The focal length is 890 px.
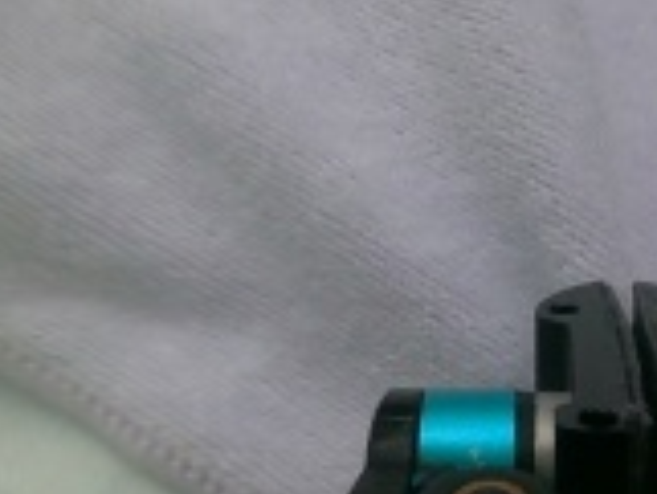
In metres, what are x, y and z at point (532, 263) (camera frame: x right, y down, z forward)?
(0.025, 0.002, 0.108)

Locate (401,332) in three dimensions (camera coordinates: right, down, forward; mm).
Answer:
(9, 10, 108)

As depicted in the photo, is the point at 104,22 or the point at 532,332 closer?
the point at 532,332

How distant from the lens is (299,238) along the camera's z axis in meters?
0.113

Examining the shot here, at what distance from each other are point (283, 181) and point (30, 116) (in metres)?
0.033

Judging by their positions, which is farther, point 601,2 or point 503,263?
point 601,2

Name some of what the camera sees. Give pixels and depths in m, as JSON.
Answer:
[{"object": "thin cloth", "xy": [487, 75], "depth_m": 0.117}]

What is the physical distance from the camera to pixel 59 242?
0.118 meters

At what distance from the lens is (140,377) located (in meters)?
0.109

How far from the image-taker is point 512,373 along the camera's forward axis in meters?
0.103

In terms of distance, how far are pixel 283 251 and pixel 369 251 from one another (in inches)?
0.42

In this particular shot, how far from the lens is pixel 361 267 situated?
0.361 feet

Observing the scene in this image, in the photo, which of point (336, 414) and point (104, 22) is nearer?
point (336, 414)

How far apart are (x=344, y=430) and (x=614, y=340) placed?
3.3 centimetres

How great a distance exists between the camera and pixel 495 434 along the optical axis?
8.2 centimetres

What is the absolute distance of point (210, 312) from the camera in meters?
0.114

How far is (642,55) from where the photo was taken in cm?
14.0

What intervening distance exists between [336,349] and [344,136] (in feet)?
0.089
